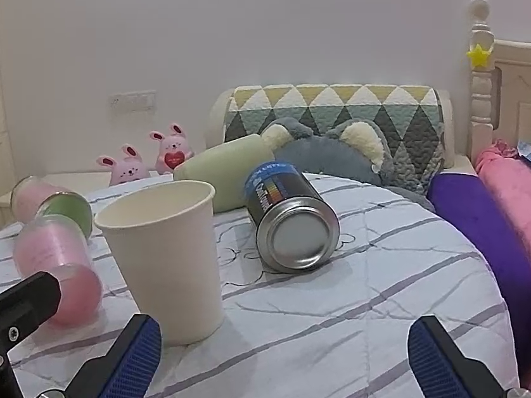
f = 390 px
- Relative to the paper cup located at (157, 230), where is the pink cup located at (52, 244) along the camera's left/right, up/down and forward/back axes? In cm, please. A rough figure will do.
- left by 10 cm, down by 1 cm, forward by 5 cm
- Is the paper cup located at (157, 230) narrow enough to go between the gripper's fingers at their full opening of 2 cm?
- no
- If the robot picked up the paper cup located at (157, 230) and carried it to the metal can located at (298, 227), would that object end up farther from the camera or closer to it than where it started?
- farther
